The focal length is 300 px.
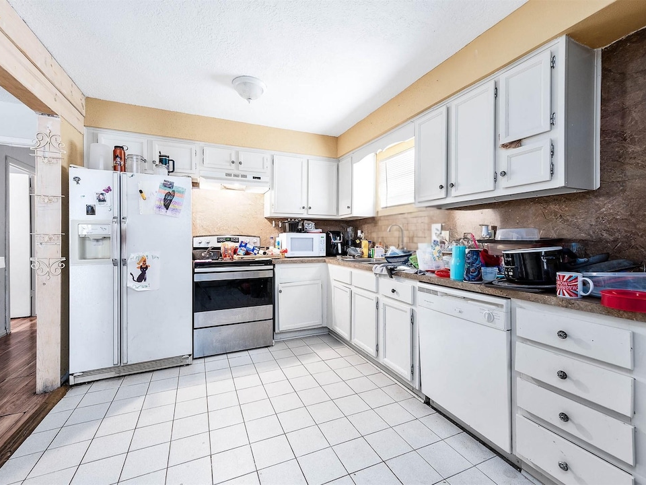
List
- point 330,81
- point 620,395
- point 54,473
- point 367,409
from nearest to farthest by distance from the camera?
point 620,395
point 54,473
point 367,409
point 330,81

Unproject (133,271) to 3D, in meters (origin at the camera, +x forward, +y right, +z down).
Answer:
(2.46, -1.61, 0.24)

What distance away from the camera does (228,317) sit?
2933 mm

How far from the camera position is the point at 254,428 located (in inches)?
70.6

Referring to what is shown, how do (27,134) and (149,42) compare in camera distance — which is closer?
(149,42)

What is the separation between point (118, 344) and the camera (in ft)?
7.95

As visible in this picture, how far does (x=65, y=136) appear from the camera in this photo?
2.41 m

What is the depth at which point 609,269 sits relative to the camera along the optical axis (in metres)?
1.40

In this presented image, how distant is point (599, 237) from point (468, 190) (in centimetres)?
75

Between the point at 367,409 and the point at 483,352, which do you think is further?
the point at 367,409

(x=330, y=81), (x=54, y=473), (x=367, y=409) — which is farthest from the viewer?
(x=330, y=81)

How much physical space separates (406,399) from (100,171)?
2.95 metres

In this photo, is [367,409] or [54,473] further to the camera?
[367,409]

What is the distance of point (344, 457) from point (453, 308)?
1.02 meters

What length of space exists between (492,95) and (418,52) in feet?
2.07

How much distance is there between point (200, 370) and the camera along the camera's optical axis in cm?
257

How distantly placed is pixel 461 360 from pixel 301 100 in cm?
262

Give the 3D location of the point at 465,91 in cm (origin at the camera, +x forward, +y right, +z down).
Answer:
(214, 102, -108)

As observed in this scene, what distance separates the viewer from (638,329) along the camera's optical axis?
1088 millimetres

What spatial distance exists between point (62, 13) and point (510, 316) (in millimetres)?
3132

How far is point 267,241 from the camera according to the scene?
3.81 m

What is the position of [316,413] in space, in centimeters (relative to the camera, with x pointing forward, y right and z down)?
(194, -4, 113)

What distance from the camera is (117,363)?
242 centimetres
